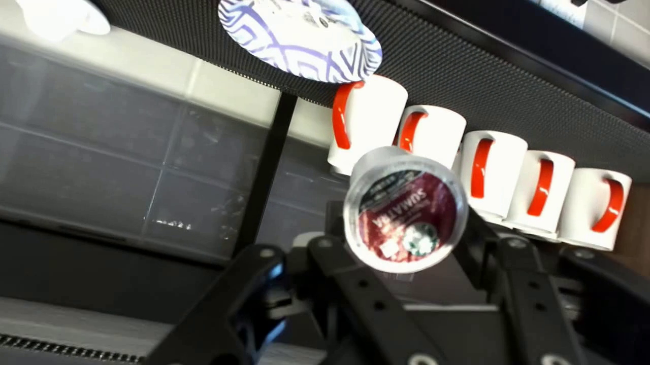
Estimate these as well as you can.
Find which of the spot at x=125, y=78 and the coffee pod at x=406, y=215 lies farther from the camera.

The spot at x=125, y=78.

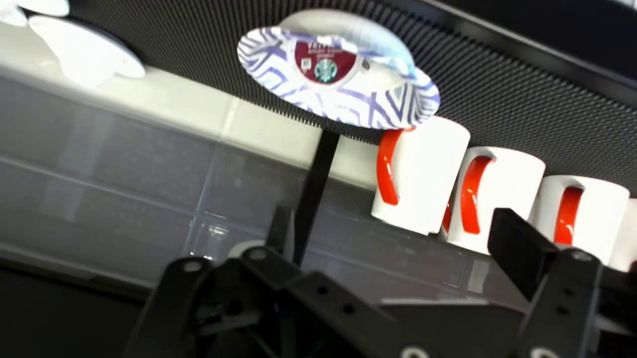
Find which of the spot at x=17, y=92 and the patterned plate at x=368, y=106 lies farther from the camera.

The spot at x=17, y=92.

